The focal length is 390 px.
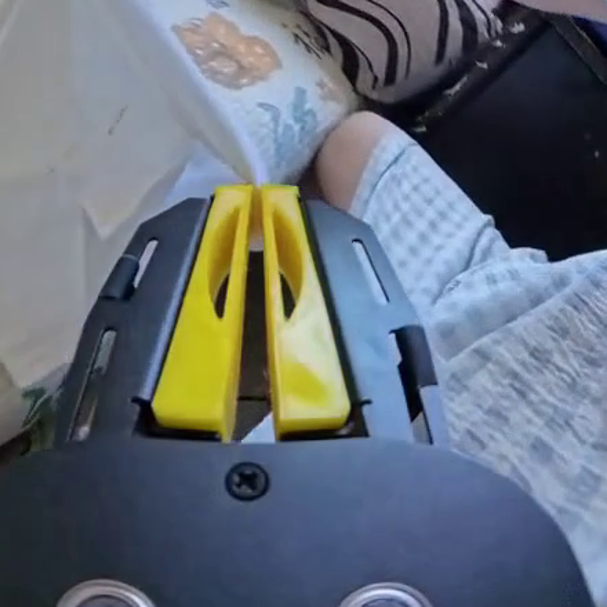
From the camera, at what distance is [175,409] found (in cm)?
6.9

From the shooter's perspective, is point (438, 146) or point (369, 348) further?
point (438, 146)

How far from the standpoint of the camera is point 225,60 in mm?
481

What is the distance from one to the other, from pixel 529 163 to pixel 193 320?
0.691 metres

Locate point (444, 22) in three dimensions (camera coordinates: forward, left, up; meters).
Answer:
(0.540, -0.272, 0.471)

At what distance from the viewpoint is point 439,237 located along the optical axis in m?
0.379

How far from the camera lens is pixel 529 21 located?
438 millimetres

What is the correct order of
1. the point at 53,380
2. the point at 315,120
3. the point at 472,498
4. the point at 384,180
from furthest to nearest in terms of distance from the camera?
the point at 315,120
the point at 384,180
the point at 53,380
the point at 472,498

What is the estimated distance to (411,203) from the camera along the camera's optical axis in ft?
1.343

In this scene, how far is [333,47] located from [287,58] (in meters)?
0.135

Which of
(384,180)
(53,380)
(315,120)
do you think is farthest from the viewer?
(315,120)

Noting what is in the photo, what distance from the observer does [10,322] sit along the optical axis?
10.43 inches

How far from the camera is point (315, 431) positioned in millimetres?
72

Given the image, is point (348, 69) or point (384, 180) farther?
point (348, 69)

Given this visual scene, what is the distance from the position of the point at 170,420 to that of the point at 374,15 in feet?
2.378

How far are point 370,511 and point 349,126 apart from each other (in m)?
0.568

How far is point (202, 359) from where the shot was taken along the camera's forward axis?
75mm

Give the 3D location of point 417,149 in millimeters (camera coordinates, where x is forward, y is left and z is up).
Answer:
(470, -154, 192)

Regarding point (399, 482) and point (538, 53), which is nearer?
point (399, 482)

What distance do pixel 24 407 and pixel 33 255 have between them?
13.8 cm

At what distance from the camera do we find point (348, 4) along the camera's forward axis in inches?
21.82

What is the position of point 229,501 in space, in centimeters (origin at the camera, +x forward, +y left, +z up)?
(5.4, 1.0, -2.9)
